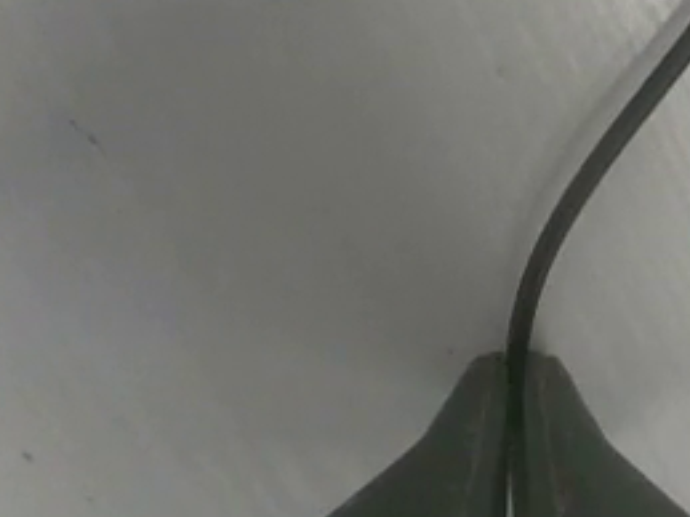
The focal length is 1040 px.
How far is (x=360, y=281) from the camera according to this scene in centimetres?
15.1

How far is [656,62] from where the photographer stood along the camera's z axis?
13.5 cm

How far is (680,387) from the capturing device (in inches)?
5.86

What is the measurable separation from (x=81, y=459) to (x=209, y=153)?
53 mm

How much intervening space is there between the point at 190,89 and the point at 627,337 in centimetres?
7.0

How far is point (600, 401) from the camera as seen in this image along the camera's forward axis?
15.2 cm

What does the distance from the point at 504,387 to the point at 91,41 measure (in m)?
0.072

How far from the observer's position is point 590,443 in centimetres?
10.7

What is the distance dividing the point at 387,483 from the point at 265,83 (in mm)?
65

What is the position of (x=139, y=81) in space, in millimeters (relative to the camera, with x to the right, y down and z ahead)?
(-27, -24, 146)

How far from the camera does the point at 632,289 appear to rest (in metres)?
0.145

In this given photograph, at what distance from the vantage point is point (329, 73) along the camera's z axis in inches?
5.59

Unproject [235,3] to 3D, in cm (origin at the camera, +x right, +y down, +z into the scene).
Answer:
(-1.4, -3.3, 14.1)

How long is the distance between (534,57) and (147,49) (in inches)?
2.02

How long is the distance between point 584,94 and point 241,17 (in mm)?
47

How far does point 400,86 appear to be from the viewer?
141 mm

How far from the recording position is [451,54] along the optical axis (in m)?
0.139

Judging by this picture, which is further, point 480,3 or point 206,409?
point 206,409

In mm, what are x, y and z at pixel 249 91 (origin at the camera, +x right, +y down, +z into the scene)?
(-12, -22, 144)
